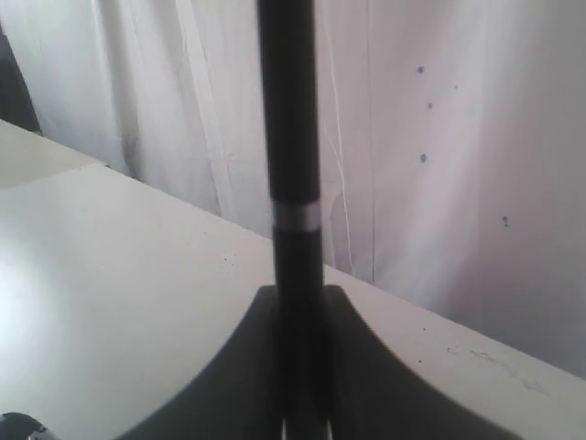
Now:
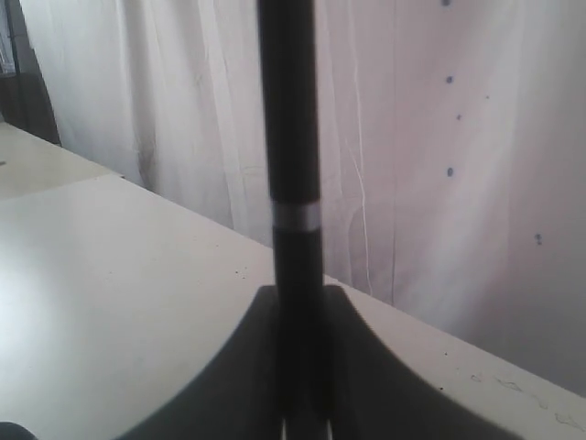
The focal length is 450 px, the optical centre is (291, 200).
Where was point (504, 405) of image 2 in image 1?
[474, 375]
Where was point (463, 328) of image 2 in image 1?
[440, 303]
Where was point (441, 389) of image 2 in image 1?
[421, 363]
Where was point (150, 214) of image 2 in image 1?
[138, 204]
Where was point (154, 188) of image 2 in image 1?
[139, 174]
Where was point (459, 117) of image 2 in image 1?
[430, 106]
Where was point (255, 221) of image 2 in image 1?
[242, 207]
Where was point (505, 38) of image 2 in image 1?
[471, 32]
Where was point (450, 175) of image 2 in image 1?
[423, 161]
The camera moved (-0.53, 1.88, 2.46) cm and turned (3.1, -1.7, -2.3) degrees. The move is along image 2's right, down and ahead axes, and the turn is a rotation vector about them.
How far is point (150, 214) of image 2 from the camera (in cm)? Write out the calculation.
In image 1: (138, 204)
Lens distortion: small
With the camera's turn undone = (138, 204) rotated by (-3.1, 1.7, 2.3) degrees = (152, 222)
Parallax in y = 222 − 214 = 8 px, too small to triangulate
Depth ≈ 87.8 cm
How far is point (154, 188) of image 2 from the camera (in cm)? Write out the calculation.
In image 1: (139, 174)
Lens distortion: small
With the camera's turn undone = (139, 174) rotated by (-3.1, 1.7, 2.3) degrees = (155, 193)
Parallax in y = 193 − 188 = 5 px, too small to triangulate
Depth ≈ 132.3 cm
